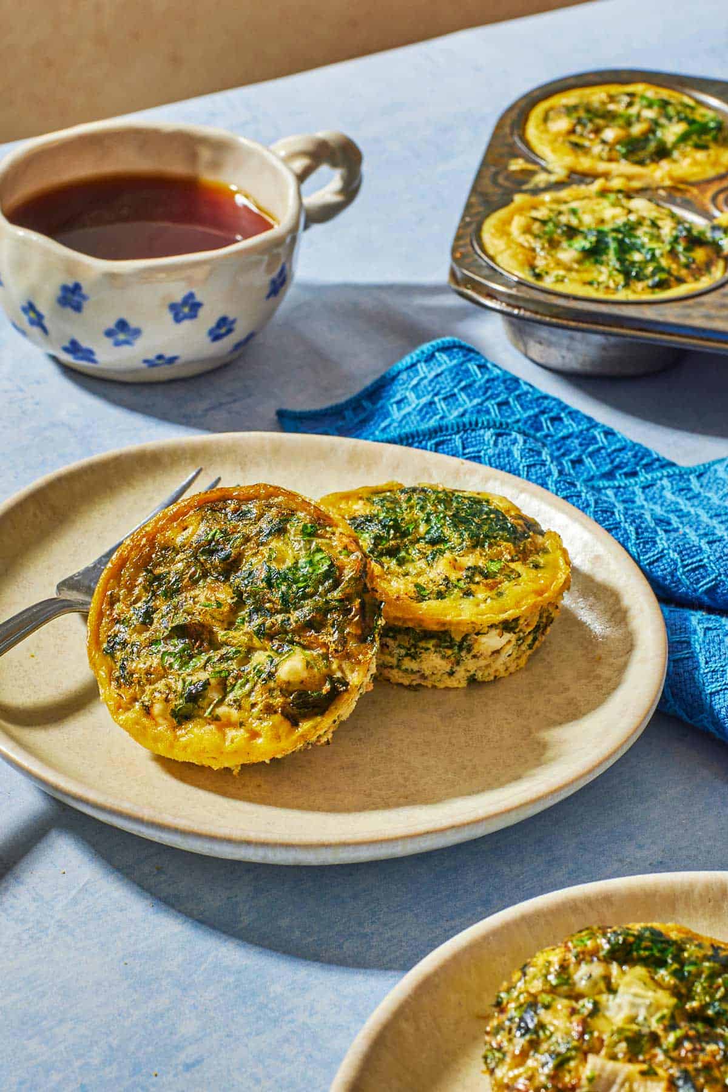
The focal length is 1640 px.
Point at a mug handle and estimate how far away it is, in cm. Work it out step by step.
Pixel: (323, 156)
Opposite edges: (307, 133), (341, 211)
Span in pixels = sqrt((341 - 307)^2 + (211 - 133)^2) = 85 px
Real span ≈ 2.8 cm
Distance = focal length * real span / span in pixels = 1640 * 2.8 / 85 = 54.0 cm
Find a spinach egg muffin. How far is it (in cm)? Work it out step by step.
Pixel: (235, 627)
Opposite edges: (106, 701), (364, 555)
Span in pixels = sqrt((364 - 106)^2 + (701 - 555)^2) = 296 px
Real span ≈ 7.0 cm
Distance = focal length * real span / span in pixels = 1640 * 7.0 / 296 = 38.8 cm
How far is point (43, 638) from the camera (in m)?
0.414
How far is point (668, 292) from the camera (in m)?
0.514
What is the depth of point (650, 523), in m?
0.456
